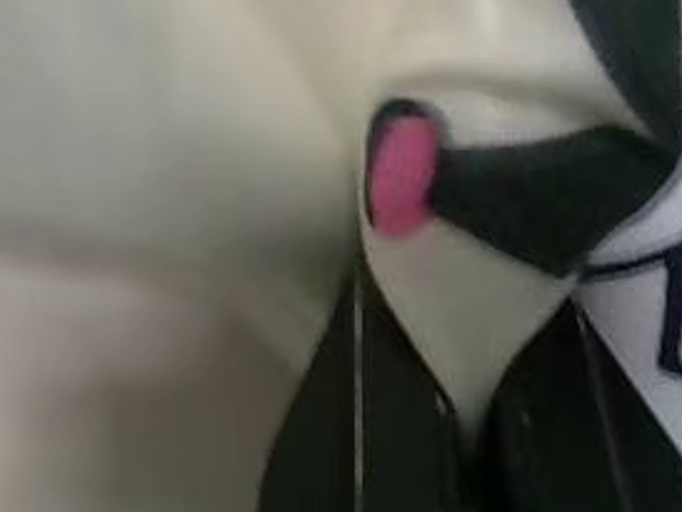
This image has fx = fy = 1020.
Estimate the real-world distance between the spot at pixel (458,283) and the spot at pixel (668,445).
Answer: 0.8 inches
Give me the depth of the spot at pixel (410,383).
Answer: 2.9 inches
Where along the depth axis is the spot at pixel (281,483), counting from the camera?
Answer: 2.9 inches
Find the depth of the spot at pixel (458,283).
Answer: 2.9 inches
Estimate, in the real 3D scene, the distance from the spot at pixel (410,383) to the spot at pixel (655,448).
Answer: 0.7 inches
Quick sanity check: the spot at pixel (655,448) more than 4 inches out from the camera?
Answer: no
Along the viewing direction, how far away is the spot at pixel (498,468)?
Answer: 3.0 inches
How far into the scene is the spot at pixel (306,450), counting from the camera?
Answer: 2.9 inches
